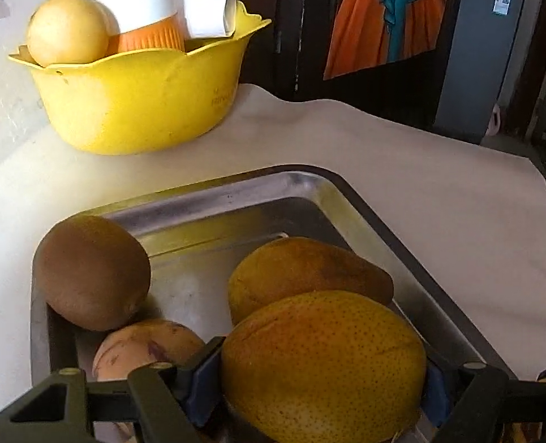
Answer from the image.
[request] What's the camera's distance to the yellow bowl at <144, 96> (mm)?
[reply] 269 millimeters
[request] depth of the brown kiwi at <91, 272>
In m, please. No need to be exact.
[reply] 0.18 meters
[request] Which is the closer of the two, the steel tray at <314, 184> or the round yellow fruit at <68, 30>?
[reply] the round yellow fruit
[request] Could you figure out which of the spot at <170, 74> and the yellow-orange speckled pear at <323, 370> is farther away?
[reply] the spot at <170, 74>
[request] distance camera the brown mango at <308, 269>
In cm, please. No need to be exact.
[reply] 17 centimeters
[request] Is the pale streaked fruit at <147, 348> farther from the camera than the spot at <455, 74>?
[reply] no
